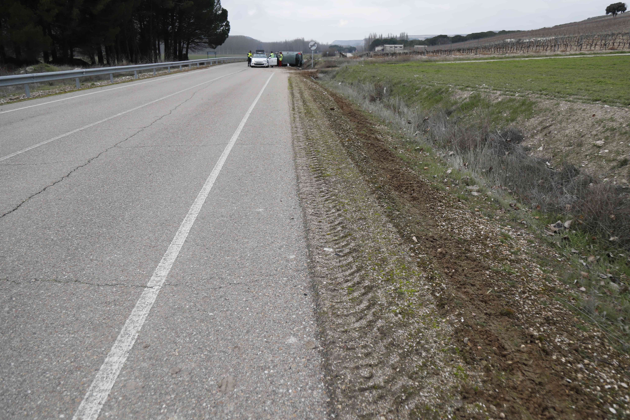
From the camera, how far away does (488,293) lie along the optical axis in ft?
11.5

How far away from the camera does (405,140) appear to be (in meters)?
9.41

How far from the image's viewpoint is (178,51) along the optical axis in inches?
2291

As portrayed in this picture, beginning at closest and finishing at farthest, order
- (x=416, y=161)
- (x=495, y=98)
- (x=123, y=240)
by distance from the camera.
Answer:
(x=123, y=240), (x=416, y=161), (x=495, y=98)

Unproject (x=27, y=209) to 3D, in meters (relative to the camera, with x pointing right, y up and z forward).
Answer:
(-3.61, 0.01, 5.01)

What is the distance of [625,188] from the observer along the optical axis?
6.10 m

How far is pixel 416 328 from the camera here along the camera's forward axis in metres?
3.02

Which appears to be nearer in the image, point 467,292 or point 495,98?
point 467,292

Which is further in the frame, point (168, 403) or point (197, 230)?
point (197, 230)

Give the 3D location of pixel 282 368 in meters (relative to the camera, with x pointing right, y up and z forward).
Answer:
(-0.22, -1.06, 2.64)

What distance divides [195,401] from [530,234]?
4.18 m

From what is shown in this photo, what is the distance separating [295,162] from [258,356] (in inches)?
188

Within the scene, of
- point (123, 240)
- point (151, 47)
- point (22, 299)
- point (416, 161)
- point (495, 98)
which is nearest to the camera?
point (22, 299)

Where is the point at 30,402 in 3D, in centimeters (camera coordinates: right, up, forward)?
(-170, -115, 240)

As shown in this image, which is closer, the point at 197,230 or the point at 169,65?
the point at 197,230

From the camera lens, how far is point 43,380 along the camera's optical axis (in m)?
2.56

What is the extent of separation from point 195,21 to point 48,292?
6022 centimetres

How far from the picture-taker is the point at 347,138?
29.7 feet

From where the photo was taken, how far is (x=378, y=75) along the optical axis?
21722 millimetres

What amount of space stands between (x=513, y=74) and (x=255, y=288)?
17.8 meters

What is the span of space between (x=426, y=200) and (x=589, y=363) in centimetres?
314

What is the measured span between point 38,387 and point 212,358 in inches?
41.3

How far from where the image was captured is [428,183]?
636 centimetres
